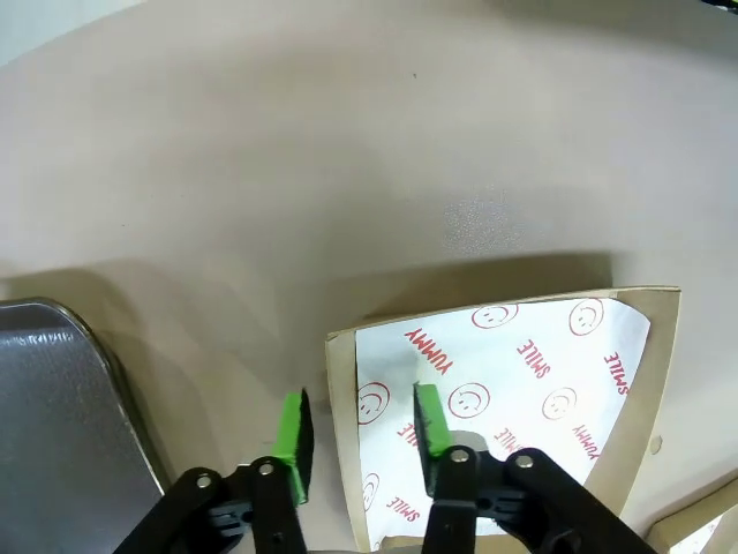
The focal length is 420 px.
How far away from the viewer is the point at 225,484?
9.3cm

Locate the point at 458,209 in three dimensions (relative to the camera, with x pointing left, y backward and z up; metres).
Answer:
(-0.032, -0.144, 0.026)

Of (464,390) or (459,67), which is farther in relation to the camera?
(464,390)

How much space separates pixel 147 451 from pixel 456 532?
14.8 cm

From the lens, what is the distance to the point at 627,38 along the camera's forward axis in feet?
0.416

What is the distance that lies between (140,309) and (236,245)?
1.97 inches

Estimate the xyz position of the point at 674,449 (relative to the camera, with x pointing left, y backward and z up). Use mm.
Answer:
(-186, -191, -102)

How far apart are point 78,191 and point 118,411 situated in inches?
3.81

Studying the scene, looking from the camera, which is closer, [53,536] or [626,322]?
[626,322]

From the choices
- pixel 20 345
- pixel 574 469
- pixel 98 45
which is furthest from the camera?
pixel 574 469

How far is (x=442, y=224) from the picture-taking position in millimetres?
146

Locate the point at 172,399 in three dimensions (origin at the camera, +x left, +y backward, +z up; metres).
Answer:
(0.084, -0.161, -0.050)

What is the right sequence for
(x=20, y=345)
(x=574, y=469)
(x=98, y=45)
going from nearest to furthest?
1. (x=98, y=45)
2. (x=20, y=345)
3. (x=574, y=469)

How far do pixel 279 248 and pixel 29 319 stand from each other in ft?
0.372

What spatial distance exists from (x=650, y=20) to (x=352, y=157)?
147 mm

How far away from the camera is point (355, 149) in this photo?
0.137 m

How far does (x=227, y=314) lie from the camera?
151 millimetres

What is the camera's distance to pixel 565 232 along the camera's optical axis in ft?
0.488

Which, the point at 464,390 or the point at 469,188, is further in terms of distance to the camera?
the point at 464,390

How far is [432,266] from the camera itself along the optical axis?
150mm

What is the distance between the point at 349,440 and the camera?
0.155 m

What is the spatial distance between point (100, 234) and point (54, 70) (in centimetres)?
7.4

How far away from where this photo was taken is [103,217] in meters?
0.138
